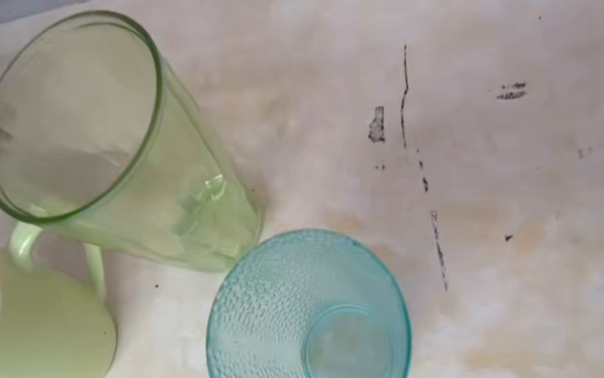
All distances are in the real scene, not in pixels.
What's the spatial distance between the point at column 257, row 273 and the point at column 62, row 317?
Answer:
Approximately 4.8 inches.
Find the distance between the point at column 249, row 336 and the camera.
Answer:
It's roughly 7.9 inches from the lens.
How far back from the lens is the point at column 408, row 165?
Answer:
About 11.6 inches.
